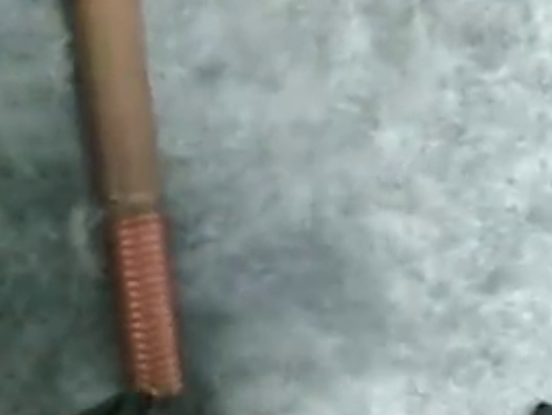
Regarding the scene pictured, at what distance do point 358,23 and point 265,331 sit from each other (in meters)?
0.053

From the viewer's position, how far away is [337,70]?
0.152 metres

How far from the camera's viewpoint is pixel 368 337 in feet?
0.478

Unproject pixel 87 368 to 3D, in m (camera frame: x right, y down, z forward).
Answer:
(-0.027, 0.023, 0.129)

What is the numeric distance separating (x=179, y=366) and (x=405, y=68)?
6.3 centimetres

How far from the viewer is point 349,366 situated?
144mm

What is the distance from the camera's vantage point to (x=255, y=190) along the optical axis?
0.469 ft

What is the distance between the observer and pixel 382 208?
0.494 feet

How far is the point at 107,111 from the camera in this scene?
129mm

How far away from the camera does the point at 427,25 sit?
15.9 cm

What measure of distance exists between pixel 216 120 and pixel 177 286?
27mm

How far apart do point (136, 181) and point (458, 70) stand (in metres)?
0.063

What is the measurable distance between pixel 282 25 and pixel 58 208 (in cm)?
4.7

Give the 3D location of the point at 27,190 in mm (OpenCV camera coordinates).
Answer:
(-35, -2, 130)

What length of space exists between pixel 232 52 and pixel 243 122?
0.037 feet

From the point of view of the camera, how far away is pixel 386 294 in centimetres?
14.8

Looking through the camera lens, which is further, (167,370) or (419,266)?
(419,266)

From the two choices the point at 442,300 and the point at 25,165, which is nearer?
the point at 25,165

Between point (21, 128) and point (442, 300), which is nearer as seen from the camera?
point (21, 128)

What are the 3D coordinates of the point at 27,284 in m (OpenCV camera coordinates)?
(-0.035, 0.011, 0.128)

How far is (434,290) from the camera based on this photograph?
5.96 inches
